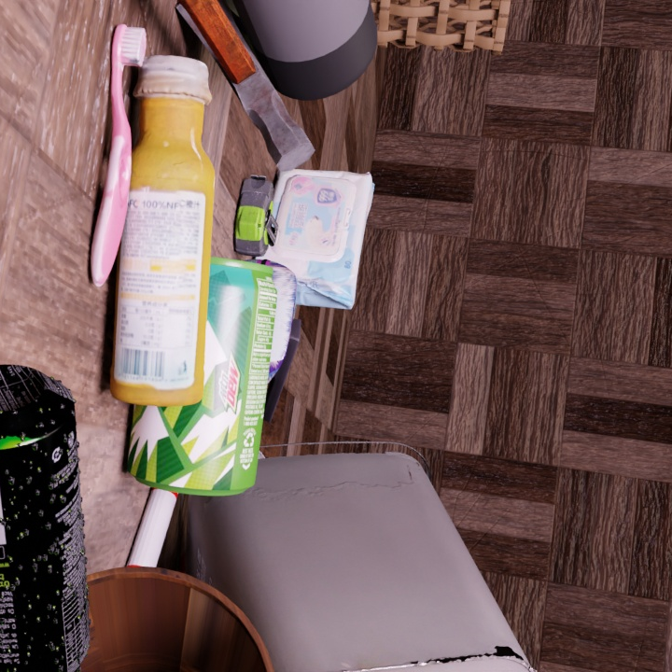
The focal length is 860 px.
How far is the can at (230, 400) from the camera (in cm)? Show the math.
Edges: (221, 258), (190, 495)
Real size ≈ 15.3 cm
Apparent size = √((221 − 190)² + (495 − 258)²) = 239 px
Distance from the camera = focal length × real size / apparent size = 860 × 15.3 / 239 = 55.1 cm
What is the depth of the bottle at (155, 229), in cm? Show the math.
Edges: (175, 56), (155, 405)
Real size ≈ 19.4 cm
Apparent size = √((175 − 155)² + (405 − 56)²) = 350 px
Distance from the camera = focal length × real size / apparent size = 860 × 19.4 / 350 = 47.7 cm
